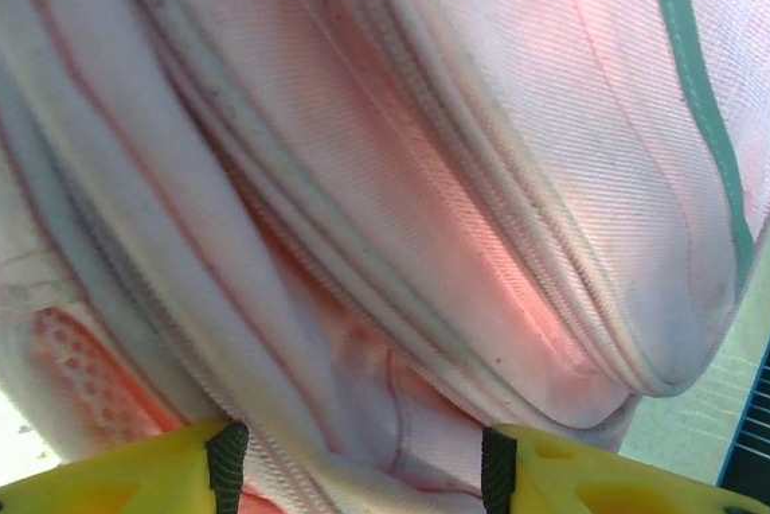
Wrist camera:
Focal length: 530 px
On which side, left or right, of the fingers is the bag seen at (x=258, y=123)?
Left
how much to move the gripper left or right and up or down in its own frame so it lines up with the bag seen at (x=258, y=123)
Left by 0.017 m, up by 0.054 m
